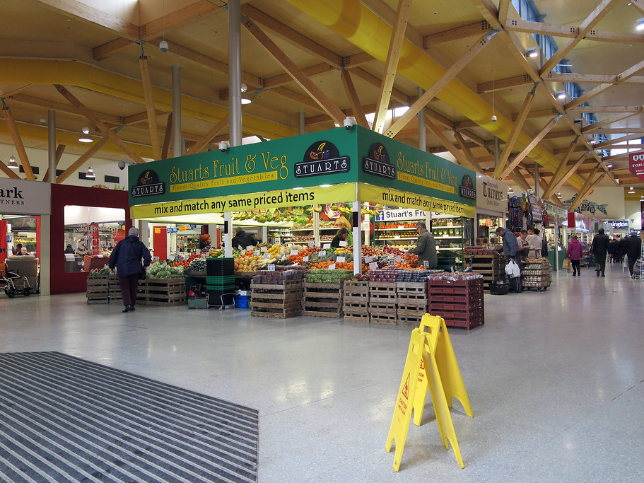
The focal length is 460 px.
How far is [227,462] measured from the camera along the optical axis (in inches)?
105

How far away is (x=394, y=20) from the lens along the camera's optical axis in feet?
28.8

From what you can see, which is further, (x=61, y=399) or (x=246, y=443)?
(x=61, y=399)

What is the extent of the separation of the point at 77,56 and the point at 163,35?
7.27ft

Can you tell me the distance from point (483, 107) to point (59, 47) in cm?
1152

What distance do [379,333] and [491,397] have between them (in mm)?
2907

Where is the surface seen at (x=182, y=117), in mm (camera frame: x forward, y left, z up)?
(15775, 4720, 4200)

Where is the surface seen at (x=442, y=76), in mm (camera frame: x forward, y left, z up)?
(11162, -2937, 4039)

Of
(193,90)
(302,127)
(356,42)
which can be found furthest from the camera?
(302,127)

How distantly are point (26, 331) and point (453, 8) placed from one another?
10.1 meters

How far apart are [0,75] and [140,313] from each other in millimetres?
6231

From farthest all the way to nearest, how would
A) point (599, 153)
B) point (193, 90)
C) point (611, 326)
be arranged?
point (599, 153) > point (193, 90) > point (611, 326)

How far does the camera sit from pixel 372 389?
12.9 ft

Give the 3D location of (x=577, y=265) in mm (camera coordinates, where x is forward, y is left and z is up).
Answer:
(18320, -10344, -971)

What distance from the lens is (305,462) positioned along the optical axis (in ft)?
8.65

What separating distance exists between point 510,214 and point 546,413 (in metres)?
14.5

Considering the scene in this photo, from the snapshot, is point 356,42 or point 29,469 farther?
point 356,42

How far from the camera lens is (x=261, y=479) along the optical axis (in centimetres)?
246

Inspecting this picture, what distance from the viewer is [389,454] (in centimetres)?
270

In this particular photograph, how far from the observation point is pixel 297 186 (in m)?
8.77

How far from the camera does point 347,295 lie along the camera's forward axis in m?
7.66

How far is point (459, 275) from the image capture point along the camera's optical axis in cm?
683

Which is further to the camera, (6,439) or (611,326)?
(611,326)
